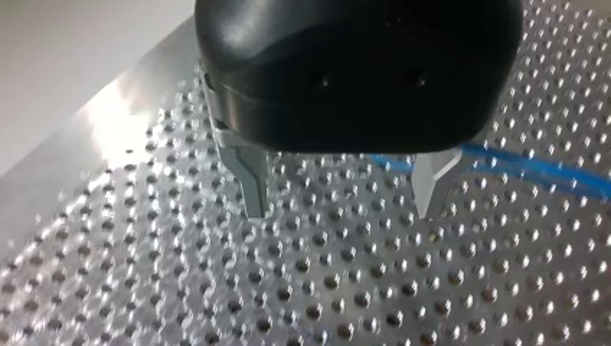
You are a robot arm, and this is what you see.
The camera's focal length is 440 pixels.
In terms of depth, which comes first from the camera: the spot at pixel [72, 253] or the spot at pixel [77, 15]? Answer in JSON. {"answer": "spot at pixel [72, 253]"}
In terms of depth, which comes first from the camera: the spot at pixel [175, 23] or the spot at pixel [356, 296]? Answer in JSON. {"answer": "spot at pixel [356, 296]"}
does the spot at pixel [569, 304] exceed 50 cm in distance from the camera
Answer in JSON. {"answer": false}
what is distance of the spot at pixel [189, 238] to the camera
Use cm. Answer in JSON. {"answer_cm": 27.6}
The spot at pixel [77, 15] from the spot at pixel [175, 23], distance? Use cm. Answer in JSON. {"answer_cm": 9.4}
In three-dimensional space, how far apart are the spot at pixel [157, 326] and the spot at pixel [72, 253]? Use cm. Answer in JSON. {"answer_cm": 7.6}
